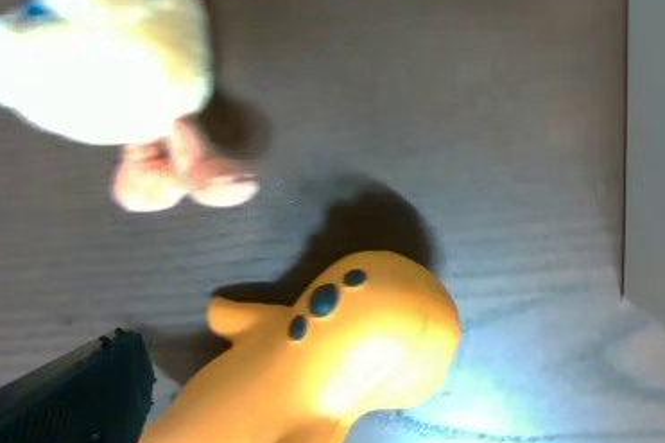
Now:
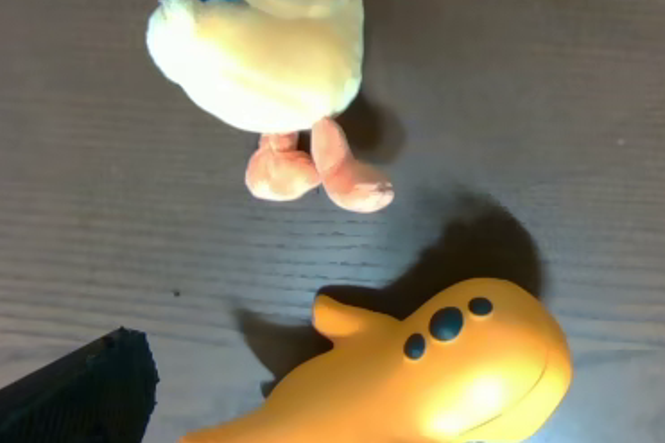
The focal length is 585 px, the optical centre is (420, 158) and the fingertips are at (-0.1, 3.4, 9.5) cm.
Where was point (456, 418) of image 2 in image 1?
[344, 390]
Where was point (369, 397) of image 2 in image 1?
[257, 385]
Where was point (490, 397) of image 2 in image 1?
[374, 363]
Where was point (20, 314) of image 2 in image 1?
out of view
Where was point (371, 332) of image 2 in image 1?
[265, 324]
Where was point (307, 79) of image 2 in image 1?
[145, 84]
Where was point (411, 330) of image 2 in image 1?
[294, 313]
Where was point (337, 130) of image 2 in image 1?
[194, 130]
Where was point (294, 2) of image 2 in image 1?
[107, 8]
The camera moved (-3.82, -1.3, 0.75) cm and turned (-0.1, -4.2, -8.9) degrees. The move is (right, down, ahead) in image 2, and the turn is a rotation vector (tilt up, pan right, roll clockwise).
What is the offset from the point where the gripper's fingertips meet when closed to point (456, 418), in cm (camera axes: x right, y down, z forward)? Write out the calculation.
Match in image 1: (344, 390)
Lens distortion: small
Without the rotation = (344, 390) rotated by (0.1, 4.2, 8.9) degrees = (353, 376)
Parallax in x = 353 - 456 = -103 px
Pixels from centre = 353 - 420 = -67 px
Depth = (focal length * move right - pixels from centre * move ahead) / parallax = (585 * (-3.82) - (-67) * 0.75) / (-103) = (-2234.7 - (-50.25)) / (-103) = -2184.45 / (-103) = 21.2 cm
Right of the camera = (x - centre x) * depth / focal length = (456 - 420) * 21.2 / 585 = 1.3 cm
Down from the camera = (y - centre y) * depth / focal length = (418 - 158) * 21.2 / 585 = 9.4 cm
From the fingertips = (right, down, depth) - fingertips = (1.3, 9.4, 21.2) - (-0.1, 3.4, 9.5) = (1.4, 6.0, 11.7) cm
Would closing now pinch that exact spot? no
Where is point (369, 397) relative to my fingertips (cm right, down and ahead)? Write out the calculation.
Match in image 1: (257, 385)
Lens distortion: small
Without the rotation = (257, 385) rotated by (0.1, 4.2, 8.9) degrees = (270, 355)
Parallax in x = 270 - 369 = -99 px
Pixels from centre = 270 - 420 = -150 px
Depth = (focal length * move right - pixels from centre * move ahead) / parallax = (585 * (-3.82) - (-150) * 0.75) / (-99) = (-2234.7 - (-112.5)) / (-99) = -2122.2 / (-99) = 21.4 cm
Right of the camera = (x - centre x) * depth / focal length = (369 - 420) * 21.4 / 585 = -1.9 cm
Down from the camera = (y - centre y) * depth / focal length = (397 - 158) * 21.4 / 585 = 8.7 cm
From the fingertips = (right, down, depth) - fingertips = (-1.9, 8.7, 21.4) - (-0.1, 3.4, 9.5) = (-1.8, 5.3, 11.9) cm
Would closing now pinch that exact spot? no
